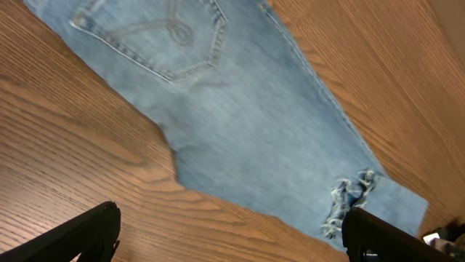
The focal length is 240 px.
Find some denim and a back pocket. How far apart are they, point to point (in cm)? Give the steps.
Denim: at (200, 59), depth ~ 30.4 cm
Back pocket: at (165, 33), depth ~ 28.3 cm
Difference across the image ~ 4.7 cm
Depth difference = 30.4 - 28.3 = 2.1 cm
Total distance = sqrt(difference across the image**2 + depth difference**2) = sqrt(4.7**2 + 2.1**2) = 5.1 cm
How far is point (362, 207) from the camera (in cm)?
44.7
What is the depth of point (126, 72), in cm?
27.7
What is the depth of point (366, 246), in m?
0.080
